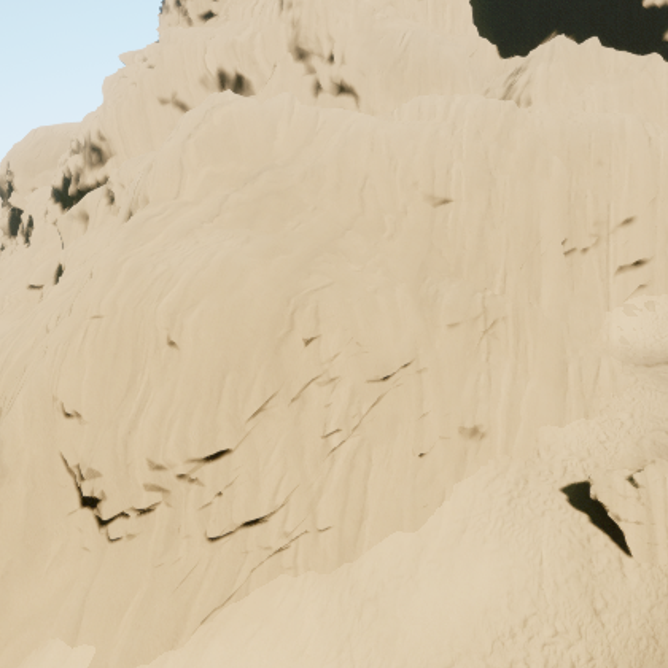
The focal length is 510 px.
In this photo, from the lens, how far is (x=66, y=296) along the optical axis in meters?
22.7

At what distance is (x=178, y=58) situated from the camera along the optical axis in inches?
1469

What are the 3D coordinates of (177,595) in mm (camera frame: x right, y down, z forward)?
(-4731, 7787, 15893)

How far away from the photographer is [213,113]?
23.4 metres

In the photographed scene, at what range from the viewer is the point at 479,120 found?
28591 mm

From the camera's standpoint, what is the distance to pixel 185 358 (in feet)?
51.8

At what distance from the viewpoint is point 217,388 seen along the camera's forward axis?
15320 millimetres

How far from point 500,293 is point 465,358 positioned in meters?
3.99

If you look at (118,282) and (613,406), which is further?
(613,406)

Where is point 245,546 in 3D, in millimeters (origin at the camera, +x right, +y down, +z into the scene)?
(-2841, 6701, 16790)

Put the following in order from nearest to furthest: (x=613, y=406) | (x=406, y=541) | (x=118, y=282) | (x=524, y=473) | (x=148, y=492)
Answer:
1. (x=148, y=492)
2. (x=118, y=282)
3. (x=406, y=541)
4. (x=524, y=473)
5. (x=613, y=406)

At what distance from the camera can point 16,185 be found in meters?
59.0

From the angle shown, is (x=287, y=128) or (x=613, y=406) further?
(x=287, y=128)

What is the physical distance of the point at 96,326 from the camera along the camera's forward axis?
16.6 metres

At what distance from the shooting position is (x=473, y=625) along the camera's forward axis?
16677 mm

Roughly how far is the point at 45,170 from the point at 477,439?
5809 cm

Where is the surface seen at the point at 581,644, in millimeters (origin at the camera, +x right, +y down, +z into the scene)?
(7209, 9007, 15737)

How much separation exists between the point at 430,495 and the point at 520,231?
1351 centimetres

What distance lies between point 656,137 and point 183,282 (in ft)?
96.5

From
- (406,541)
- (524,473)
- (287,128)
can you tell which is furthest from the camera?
(287,128)

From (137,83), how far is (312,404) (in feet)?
110

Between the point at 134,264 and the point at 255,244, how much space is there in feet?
14.0

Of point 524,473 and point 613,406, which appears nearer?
point 524,473
